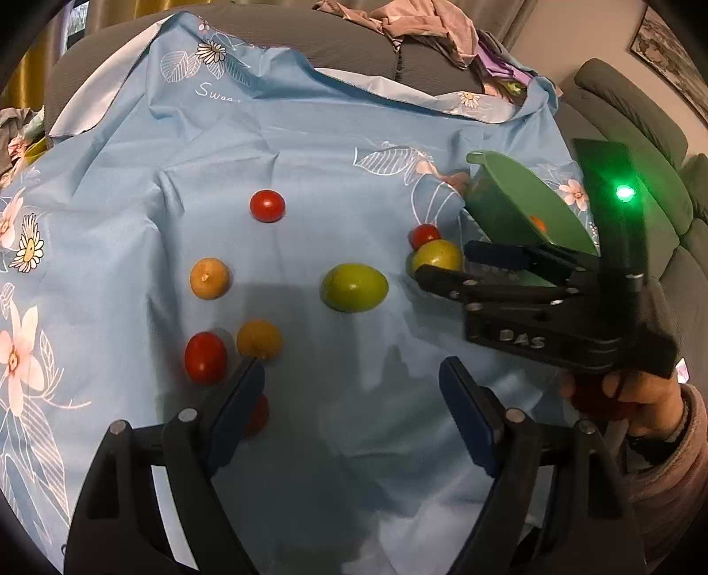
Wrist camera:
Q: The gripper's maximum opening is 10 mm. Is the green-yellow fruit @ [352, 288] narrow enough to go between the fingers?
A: no
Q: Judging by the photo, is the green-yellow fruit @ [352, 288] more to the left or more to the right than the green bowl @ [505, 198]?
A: left
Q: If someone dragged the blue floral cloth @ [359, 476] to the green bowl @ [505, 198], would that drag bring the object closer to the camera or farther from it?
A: farther
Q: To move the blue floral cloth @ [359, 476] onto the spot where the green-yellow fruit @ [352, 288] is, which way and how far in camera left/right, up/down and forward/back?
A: left 4 mm, up 102 mm and forward 45 mm
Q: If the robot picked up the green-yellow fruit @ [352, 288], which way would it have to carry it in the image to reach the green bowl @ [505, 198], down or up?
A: up
